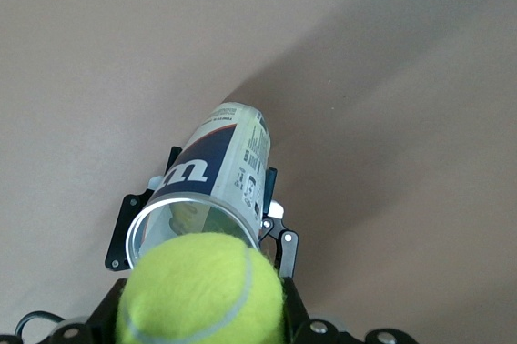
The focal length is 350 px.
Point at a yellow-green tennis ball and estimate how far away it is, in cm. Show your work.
Position in the image: (200, 306)
Endpoints: (119, 306), (282, 306)
Span in pixels = 282 - 119 = 163 px
Actual span ≈ 5.8 cm
Distance from the camera = focal length * actual span / span in pixels = 350 * 5.8 / 163 = 12.5 cm
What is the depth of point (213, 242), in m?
0.135
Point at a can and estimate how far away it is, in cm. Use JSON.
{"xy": [210, 192], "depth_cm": 20.9}
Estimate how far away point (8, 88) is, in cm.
39.7
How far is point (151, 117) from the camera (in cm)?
39.1
